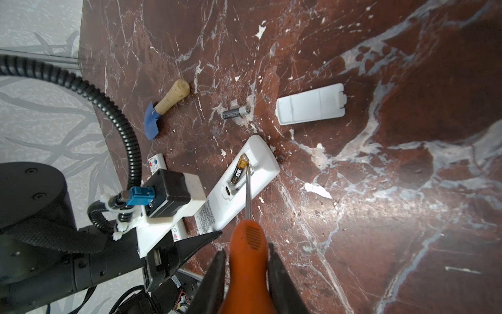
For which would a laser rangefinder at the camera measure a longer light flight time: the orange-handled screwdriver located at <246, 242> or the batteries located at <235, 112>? the batteries
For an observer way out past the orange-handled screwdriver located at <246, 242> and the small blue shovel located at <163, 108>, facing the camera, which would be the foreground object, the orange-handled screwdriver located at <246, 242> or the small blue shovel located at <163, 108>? the small blue shovel
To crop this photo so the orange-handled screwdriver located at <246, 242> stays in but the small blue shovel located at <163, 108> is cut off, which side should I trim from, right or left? left
